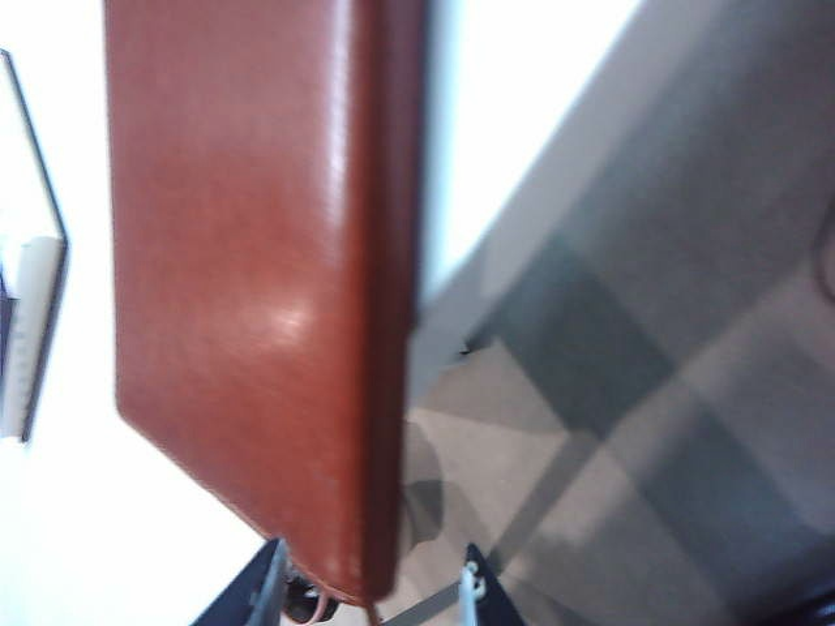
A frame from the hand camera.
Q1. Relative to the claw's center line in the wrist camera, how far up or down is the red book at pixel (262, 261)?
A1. up by 1.8 cm

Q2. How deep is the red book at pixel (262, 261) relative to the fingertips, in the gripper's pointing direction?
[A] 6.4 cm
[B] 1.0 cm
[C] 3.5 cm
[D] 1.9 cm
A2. [A]

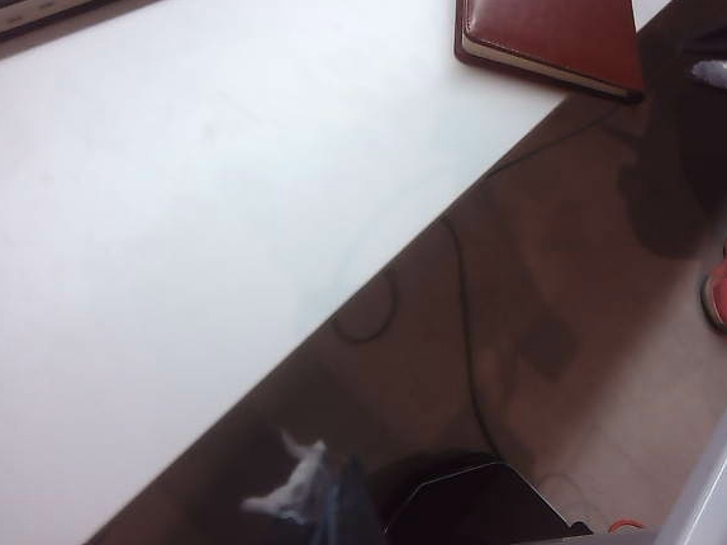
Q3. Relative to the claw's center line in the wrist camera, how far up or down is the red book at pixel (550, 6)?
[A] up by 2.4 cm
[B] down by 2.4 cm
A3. [A]

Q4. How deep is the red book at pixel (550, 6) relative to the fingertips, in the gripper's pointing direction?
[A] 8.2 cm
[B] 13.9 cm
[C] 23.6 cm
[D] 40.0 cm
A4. [D]

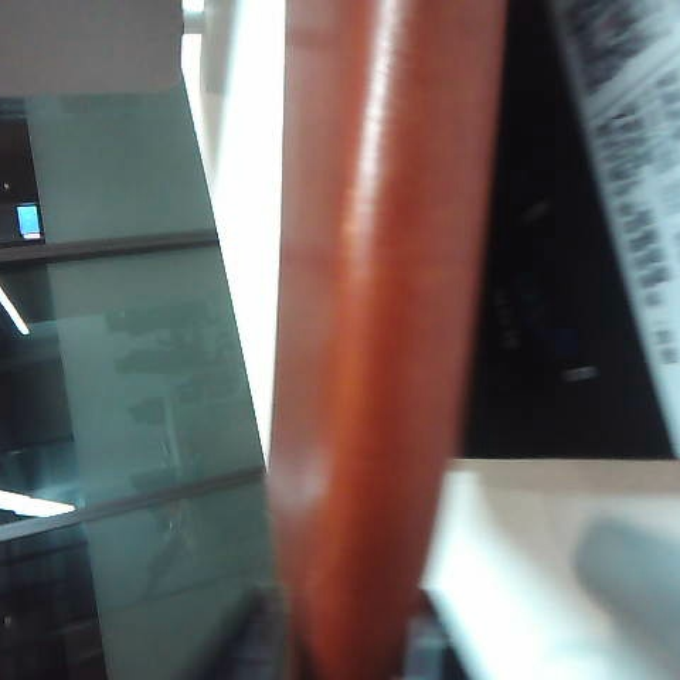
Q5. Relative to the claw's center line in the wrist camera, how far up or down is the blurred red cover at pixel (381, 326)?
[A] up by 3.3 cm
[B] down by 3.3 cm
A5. [A]

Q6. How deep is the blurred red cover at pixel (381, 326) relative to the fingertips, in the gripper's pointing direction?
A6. 2.0 cm

